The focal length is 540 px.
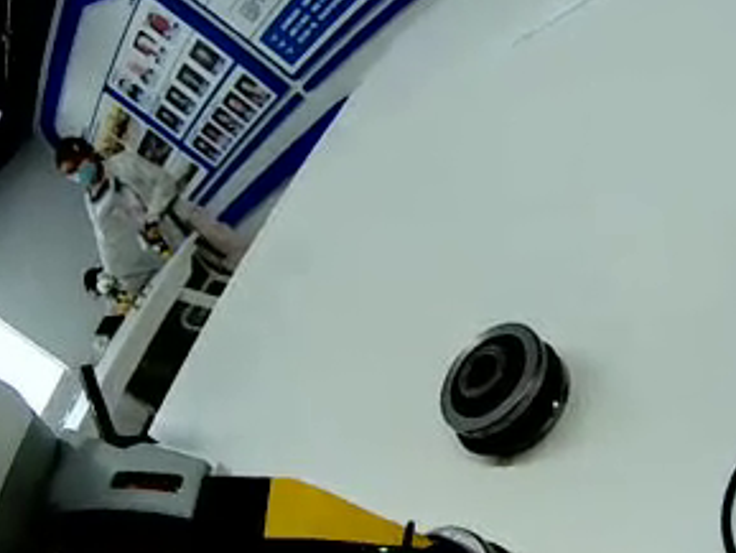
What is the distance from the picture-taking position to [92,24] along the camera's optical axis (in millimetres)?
2860

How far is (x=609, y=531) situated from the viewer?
118mm

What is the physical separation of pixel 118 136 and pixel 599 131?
161.79 inches

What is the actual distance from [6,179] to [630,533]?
194.86 inches

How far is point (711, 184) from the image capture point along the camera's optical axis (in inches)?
6.45

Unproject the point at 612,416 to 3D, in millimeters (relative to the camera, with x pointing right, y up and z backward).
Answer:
(71, -40, -142)

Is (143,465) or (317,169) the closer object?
(143,465)

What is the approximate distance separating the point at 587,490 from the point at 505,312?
9.5 centimetres

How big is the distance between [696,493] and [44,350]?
440.8 cm

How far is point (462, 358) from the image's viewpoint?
185 millimetres

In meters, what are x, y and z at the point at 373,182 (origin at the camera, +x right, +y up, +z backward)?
(0.004, 0.088, -0.495)

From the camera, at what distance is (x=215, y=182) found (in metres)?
3.779

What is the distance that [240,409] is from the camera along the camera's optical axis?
395 mm

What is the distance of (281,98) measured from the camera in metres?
2.969

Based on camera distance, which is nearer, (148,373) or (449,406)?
(449,406)

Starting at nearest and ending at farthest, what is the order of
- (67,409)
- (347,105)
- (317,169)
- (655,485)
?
(655,485), (317,169), (347,105), (67,409)

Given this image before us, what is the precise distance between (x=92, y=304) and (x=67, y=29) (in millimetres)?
2132

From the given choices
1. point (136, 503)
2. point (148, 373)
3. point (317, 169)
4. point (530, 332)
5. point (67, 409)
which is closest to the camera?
point (136, 503)

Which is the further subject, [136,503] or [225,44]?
[225,44]

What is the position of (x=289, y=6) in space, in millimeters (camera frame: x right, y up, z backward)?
(-408, 1362, -2454)

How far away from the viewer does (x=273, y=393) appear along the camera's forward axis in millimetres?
361

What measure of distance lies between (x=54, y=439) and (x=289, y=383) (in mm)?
203

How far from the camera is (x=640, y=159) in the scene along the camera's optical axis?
20.7 cm
